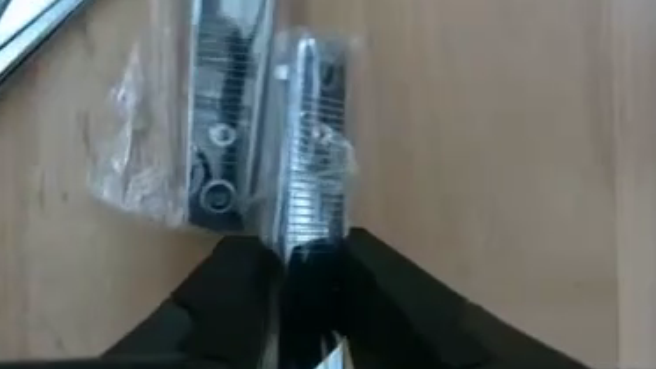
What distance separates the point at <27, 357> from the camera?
I'd say 9.0cm.
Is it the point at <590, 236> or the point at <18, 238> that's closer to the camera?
The closer one is the point at <18, 238>.
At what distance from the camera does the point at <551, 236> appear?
It's 11.3cm away.
